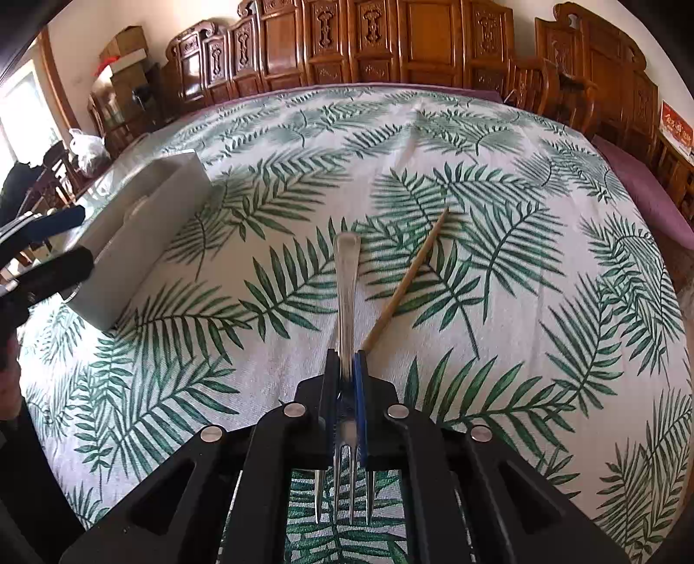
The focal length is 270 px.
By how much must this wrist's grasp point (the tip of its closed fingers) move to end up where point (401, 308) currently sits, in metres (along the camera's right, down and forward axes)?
(0.031, -0.027, 0.024)

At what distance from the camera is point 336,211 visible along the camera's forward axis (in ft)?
0.684

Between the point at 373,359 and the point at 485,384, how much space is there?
62 mm

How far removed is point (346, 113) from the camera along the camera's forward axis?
35.1cm

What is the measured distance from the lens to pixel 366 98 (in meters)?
0.394

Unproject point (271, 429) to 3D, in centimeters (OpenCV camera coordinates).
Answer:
(-2.2, 4.0, 6.8)

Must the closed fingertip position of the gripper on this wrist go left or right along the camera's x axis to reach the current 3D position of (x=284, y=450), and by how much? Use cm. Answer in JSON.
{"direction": "left", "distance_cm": 1.7}

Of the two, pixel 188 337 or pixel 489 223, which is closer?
pixel 188 337

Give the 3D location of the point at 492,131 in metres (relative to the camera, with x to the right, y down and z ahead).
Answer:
(0.208, -0.228, 0.284)

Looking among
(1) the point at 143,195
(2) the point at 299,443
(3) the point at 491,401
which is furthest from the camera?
(1) the point at 143,195

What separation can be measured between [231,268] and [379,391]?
14.9 cm

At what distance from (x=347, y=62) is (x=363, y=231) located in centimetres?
116.2

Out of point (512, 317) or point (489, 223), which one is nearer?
point (512, 317)

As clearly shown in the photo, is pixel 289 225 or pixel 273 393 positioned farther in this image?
pixel 289 225

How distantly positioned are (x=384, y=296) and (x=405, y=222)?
0.223 feet

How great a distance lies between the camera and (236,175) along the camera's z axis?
0.274 meters

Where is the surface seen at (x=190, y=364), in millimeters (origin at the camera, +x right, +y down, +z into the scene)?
(-101, 46, 148)

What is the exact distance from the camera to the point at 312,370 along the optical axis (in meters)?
0.139

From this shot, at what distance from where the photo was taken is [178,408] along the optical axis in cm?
13.1

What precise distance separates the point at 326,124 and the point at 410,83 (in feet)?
2.811

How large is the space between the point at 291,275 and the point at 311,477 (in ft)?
0.408

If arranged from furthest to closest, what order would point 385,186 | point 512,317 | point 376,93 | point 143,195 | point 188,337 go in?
point 376,93 > point 143,195 > point 385,186 > point 188,337 > point 512,317

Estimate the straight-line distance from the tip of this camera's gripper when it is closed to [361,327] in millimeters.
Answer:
28

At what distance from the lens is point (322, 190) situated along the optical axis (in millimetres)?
229

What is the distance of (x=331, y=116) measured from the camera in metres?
0.348

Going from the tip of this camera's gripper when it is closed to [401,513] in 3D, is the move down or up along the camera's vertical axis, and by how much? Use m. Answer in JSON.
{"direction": "down", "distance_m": 0.067}

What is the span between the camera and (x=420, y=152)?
0.830 feet
